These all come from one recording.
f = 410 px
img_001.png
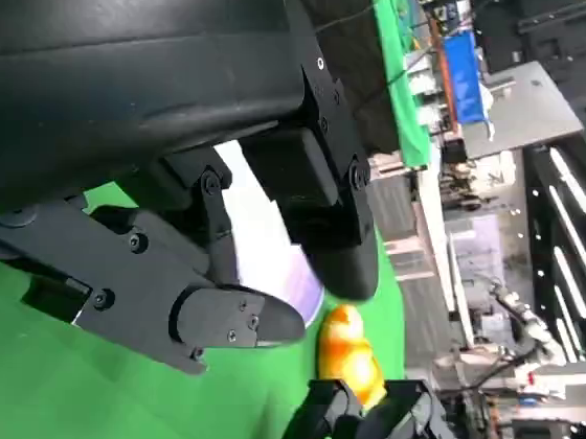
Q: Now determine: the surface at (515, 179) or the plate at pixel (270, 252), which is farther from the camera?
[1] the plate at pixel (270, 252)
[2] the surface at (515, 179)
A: [2] the surface at (515, 179)
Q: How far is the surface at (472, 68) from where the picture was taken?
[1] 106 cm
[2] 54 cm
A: [1] 106 cm
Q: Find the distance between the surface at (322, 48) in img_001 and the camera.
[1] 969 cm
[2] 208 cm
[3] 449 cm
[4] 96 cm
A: [4] 96 cm
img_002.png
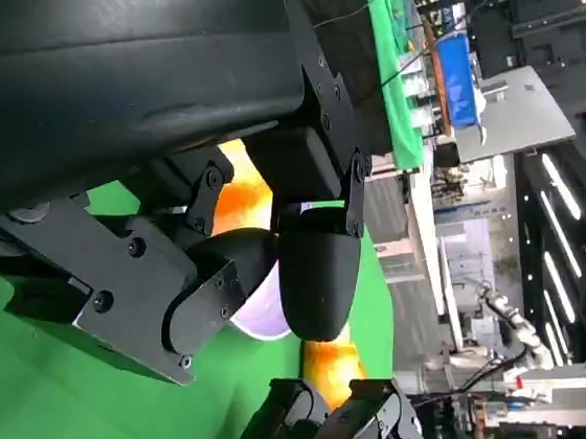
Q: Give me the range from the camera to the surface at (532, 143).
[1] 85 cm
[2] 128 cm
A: [2] 128 cm
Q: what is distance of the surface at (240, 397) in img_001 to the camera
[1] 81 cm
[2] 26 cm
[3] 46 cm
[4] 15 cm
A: [2] 26 cm
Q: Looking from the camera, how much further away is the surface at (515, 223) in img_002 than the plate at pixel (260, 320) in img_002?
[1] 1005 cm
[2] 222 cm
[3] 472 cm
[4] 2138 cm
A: [3] 472 cm
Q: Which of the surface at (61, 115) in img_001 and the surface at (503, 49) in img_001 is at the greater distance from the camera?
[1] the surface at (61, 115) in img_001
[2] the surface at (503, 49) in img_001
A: [2] the surface at (503, 49) in img_001
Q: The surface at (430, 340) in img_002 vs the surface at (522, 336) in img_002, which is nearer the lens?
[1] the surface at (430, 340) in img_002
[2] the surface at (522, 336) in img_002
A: [2] the surface at (522, 336) in img_002
